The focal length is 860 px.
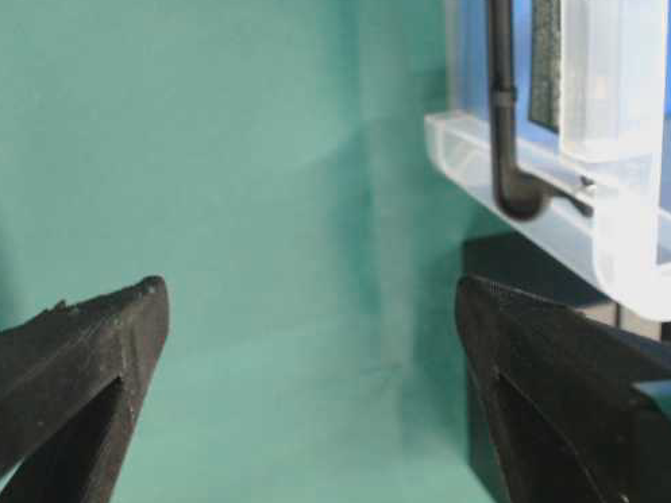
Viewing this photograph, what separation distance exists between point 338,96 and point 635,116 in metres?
0.168

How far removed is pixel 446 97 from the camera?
408 mm

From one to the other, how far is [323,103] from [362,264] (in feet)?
0.275

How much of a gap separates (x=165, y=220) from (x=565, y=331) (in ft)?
0.939

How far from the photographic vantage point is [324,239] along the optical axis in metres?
0.415

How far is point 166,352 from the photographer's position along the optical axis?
40.9 cm

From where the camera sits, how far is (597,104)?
25.0 cm

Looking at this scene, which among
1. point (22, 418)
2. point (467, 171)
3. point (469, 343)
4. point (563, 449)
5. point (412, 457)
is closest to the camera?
point (22, 418)

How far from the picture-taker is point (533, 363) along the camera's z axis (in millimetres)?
120

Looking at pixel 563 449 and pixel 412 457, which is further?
pixel 412 457

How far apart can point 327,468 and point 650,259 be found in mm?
246

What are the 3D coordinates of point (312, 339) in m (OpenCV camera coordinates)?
(-0.012, 0.044, 0.432)

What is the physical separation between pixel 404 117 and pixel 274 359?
0.441 feet

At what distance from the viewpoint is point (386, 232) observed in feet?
1.389

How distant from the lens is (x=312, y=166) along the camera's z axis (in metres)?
0.400

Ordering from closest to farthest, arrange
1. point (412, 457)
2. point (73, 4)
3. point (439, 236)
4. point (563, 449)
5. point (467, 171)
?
point (563, 449) → point (73, 4) → point (467, 171) → point (439, 236) → point (412, 457)

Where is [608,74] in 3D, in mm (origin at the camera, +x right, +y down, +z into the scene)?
(77, -50, 245)

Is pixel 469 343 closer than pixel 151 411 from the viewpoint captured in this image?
Yes

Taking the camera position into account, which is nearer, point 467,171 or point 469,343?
point 469,343

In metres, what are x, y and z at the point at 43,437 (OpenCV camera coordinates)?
(-0.038, 0.024, 0.110)

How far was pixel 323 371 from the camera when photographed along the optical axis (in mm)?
440

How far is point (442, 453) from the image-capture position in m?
0.483

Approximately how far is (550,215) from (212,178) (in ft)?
0.501
